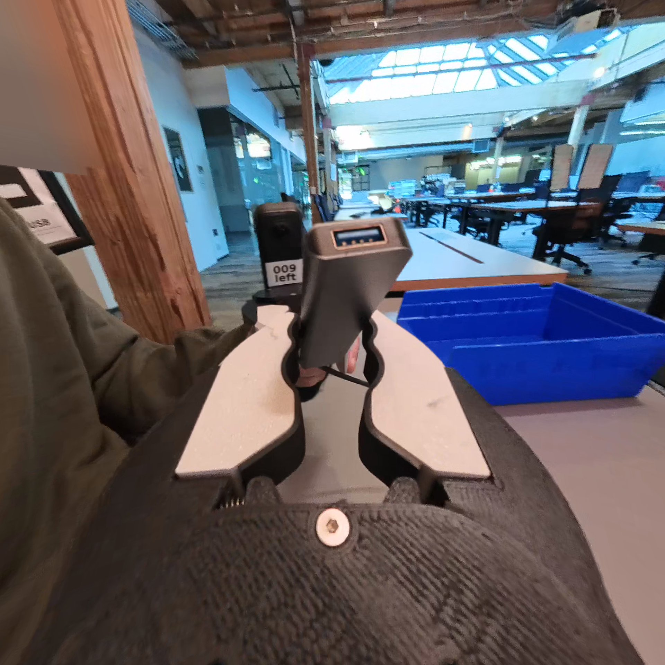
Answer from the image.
**Question:** Can you tell if pixel 567,590 is closer to the camera than the empty USB port near 360,237? (yes/no)
**Answer:** yes

**Question:** How far is pixel 17,643 to the blue bin near 539,352?
**Answer:** about 49.5 centimetres

**Question:** The blue bin near 539,352 and the grey hub near 345,287: which of them is farther from the lens?
**Answer:** the blue bin

**Question:** Camera-to-pixel 17,643 range?
**Answer:** about 17.2 centimetres

**Question:** I need to know which of the wooden post near 118,180 and pixel 555,318 is farther from the camera.
**Answer:** the wooden post near 118,180

**Question:** Could you estimate how far pixel 410,30 is from the camera?
**Answer:** about 389.2 centimetres

